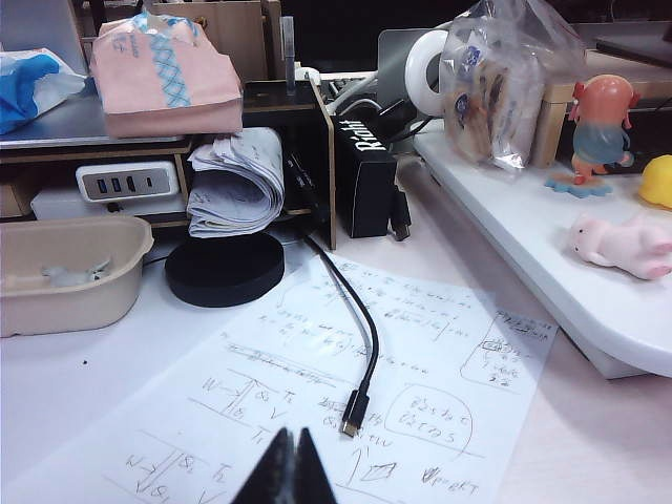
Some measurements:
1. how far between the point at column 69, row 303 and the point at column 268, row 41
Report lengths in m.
About 0.392m.
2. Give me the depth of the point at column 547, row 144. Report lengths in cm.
About 48.3cm.
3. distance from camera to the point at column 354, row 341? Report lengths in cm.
About 34.7cm.
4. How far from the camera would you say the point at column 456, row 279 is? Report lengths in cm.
About 41.7cm.
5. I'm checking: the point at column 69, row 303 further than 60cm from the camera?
No.
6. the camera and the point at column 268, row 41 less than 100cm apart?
Yes.
